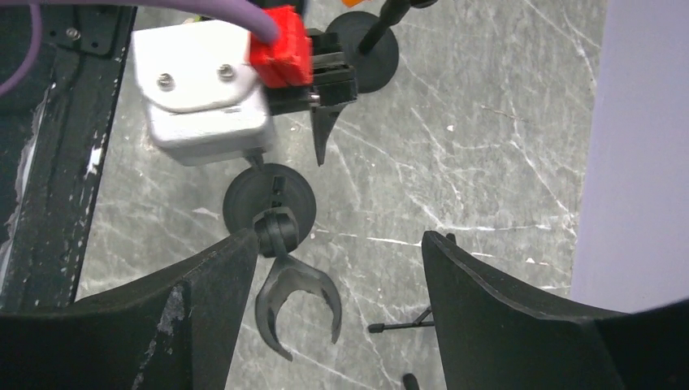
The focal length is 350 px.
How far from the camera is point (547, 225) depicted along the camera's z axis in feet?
1.896

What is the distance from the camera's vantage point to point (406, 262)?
50.6 cm

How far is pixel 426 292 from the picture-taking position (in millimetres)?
515

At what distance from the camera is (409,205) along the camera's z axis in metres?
0.508

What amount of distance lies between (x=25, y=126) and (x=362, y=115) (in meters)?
0.386

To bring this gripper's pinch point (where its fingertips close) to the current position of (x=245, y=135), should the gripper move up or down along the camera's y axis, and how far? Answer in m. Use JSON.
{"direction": "up", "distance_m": 0.039}

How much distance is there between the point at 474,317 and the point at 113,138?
1.482 ft

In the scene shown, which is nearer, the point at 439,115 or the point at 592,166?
the point at 439,115

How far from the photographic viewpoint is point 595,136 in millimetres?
605

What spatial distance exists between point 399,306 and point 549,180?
0.327 metres

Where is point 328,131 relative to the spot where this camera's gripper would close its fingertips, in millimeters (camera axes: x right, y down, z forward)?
(-10, -62, 100)

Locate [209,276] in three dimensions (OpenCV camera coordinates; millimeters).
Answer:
(-41, 24, 101)

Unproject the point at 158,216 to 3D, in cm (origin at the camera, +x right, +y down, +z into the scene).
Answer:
(-22.9, 2.8, 41.7)

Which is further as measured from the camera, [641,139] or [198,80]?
[641,139]

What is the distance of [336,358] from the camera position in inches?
18.76

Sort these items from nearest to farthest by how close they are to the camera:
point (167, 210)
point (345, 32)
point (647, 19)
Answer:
point (167, 210)
point (345, 32)
point (647, 19)

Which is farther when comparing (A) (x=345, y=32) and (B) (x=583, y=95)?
(B) (x=583, y=95)

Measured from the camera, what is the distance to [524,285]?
0.089m

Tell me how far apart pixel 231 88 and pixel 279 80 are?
1.7 cm

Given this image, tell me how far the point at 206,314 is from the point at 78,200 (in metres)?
0.397

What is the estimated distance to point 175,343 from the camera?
8.2cm

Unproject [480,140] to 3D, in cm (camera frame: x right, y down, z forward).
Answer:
(20.0, -8.1, 54.3)

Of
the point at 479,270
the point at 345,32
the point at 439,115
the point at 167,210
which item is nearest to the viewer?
the point at 479,270

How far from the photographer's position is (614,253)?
53.9 centimetres

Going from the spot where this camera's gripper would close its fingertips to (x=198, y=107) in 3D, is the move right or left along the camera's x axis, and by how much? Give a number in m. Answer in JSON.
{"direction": "left", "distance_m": 0.045}

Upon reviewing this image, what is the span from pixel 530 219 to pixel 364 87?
0.341 m

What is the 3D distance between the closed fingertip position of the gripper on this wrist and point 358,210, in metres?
0.339
